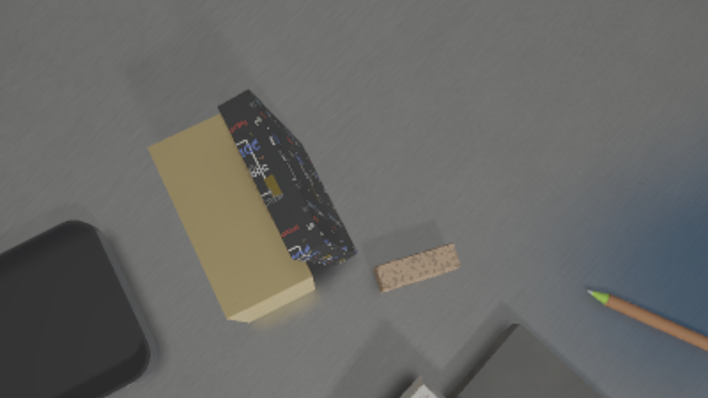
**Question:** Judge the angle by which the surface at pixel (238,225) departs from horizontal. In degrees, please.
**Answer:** 0 degrees.

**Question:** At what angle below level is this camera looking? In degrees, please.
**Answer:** 77 degrees.

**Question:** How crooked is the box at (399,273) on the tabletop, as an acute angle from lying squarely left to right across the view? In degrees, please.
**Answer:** 18 degrees.

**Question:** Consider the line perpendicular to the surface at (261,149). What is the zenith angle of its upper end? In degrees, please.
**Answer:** 11 degrees.

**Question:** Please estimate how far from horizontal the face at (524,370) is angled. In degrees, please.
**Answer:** 0 degrees.

